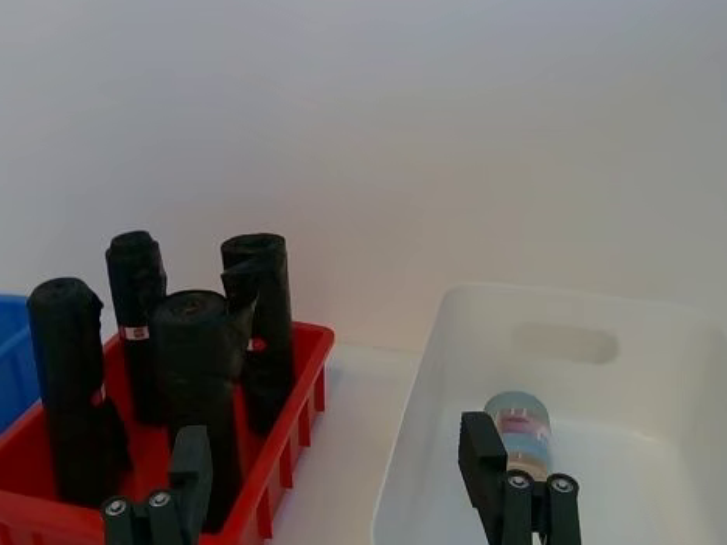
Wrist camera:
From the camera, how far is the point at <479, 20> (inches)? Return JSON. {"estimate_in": 19.0}
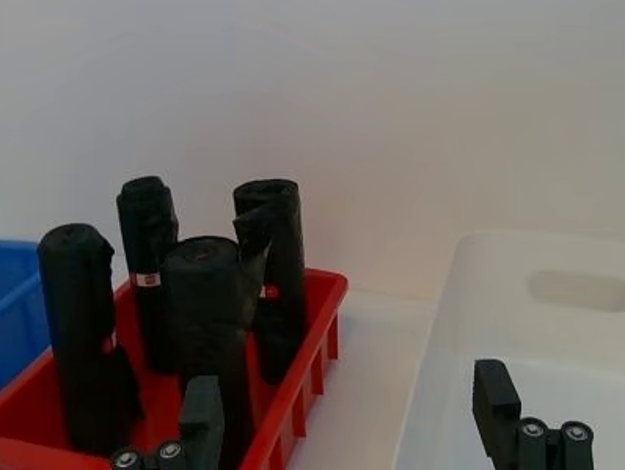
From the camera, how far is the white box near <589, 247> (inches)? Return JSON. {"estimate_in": 18.3}
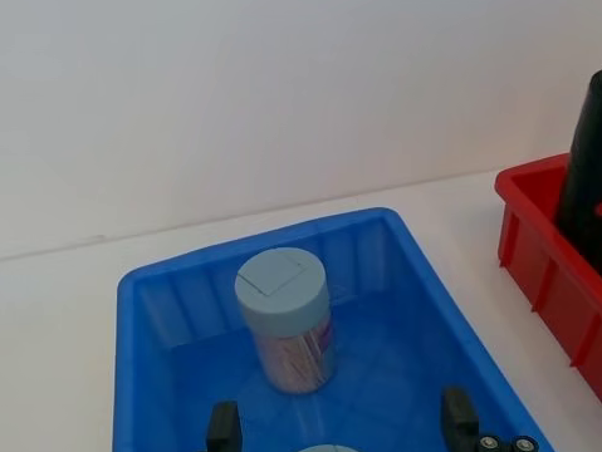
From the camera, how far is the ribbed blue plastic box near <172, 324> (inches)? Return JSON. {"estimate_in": 12.3}
